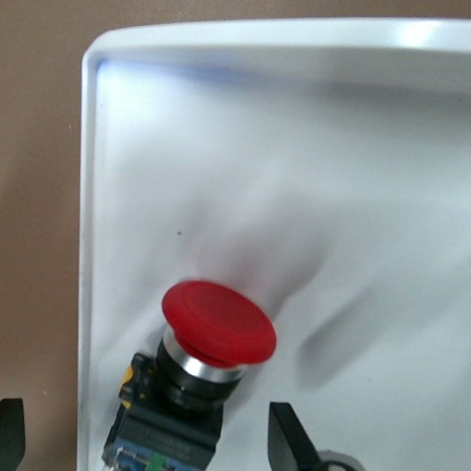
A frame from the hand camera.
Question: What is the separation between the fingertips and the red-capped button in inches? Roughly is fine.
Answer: 2

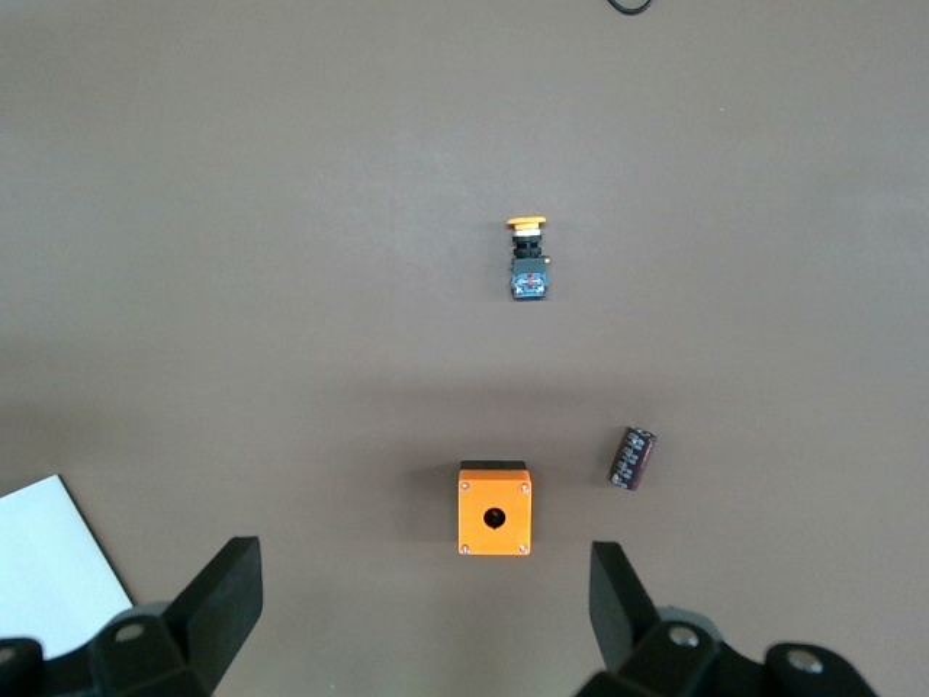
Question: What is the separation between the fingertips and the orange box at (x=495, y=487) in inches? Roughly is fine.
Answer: 16

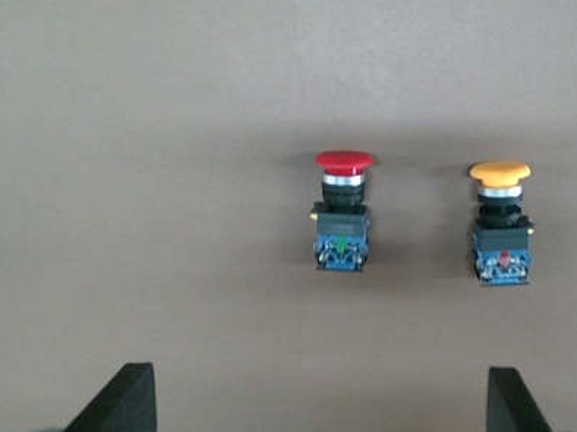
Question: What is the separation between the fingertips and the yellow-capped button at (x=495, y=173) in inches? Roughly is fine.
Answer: 9

